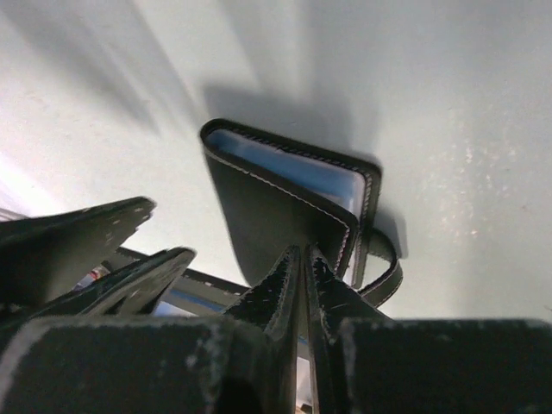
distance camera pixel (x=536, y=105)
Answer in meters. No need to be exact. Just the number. 0.09
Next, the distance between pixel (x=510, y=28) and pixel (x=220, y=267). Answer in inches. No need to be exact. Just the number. 11
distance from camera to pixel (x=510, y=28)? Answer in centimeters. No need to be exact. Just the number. 8
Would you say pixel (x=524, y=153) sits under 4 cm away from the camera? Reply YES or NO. NO.
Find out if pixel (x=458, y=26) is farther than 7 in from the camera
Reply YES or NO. NO.
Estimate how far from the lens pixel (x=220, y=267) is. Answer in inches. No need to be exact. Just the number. 12
